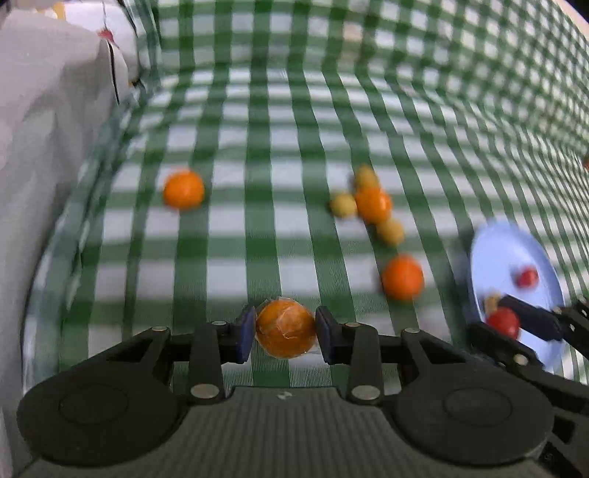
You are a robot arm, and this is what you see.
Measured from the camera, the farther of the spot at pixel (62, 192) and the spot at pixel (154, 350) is the spot at pixel (62, 192).
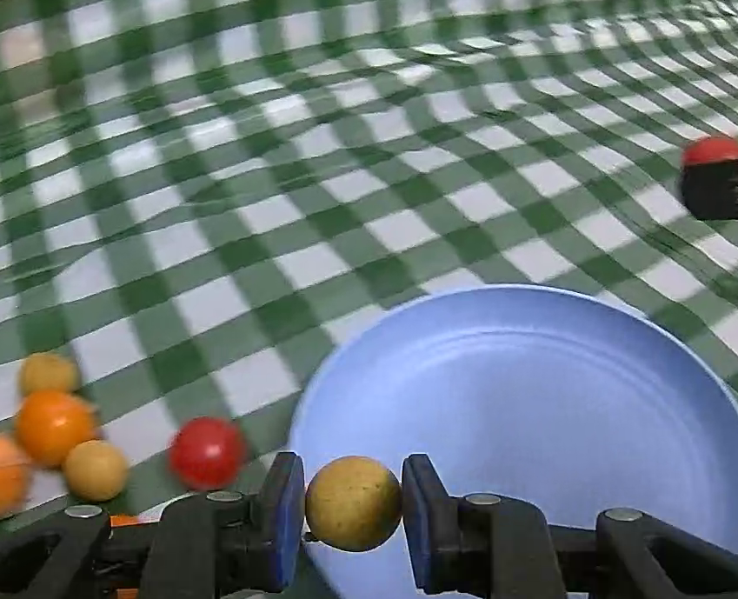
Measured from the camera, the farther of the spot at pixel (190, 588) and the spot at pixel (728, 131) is the spot at pixel (728, 131).
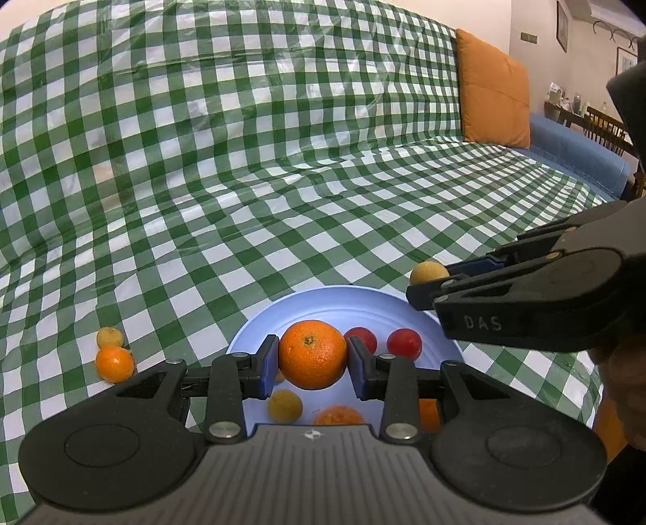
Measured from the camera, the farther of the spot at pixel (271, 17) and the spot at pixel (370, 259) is the spot at pixel (271, 17).
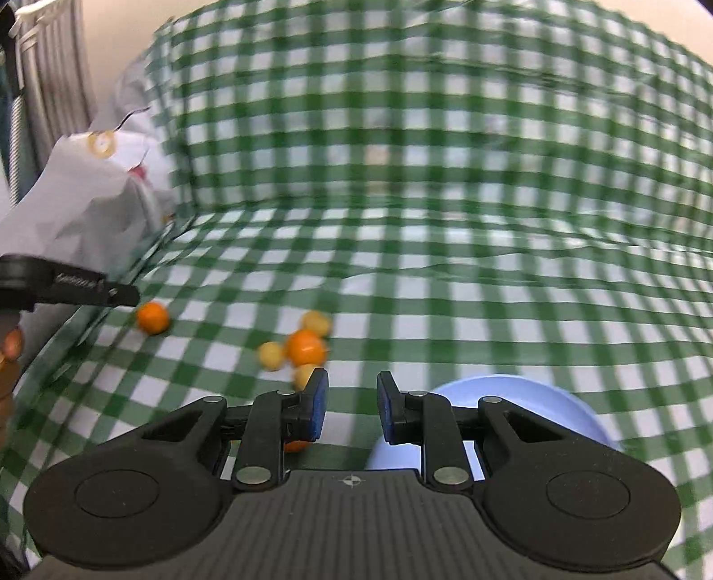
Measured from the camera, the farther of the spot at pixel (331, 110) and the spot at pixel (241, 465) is the spot at pixel (331, 110).
